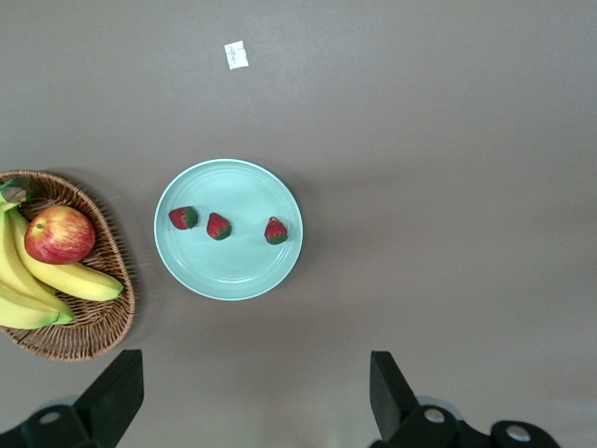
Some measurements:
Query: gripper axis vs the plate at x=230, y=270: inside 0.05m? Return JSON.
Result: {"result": false}
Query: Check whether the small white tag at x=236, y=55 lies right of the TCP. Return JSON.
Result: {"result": false}
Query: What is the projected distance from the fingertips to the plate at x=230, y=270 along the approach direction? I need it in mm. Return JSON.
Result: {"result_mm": 382}
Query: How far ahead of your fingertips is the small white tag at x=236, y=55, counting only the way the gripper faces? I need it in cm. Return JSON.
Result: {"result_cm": 33.5}
